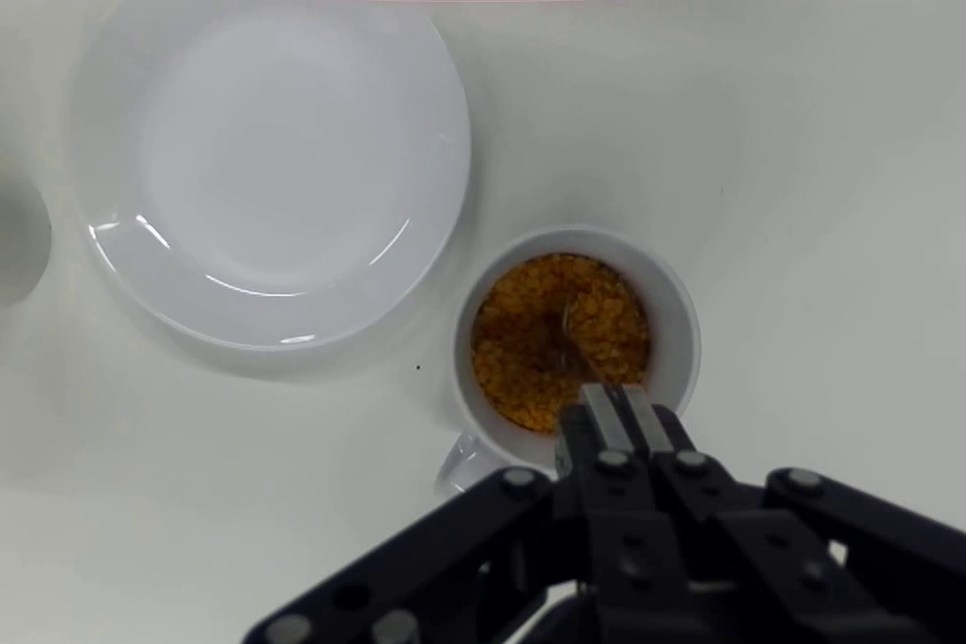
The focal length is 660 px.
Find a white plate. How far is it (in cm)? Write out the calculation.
Pixel: (269, 164)
Edges: (71, 188), (469, 188)
Apparent size = 469 - 71 = 398 px
Actual size ~ 18.9 cm
Depth = focal length * actual size / apparent size = 660 * 18.9 / 398 = 31.3 cm
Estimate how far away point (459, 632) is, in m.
0.101
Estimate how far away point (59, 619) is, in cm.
33.9
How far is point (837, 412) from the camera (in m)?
0.328
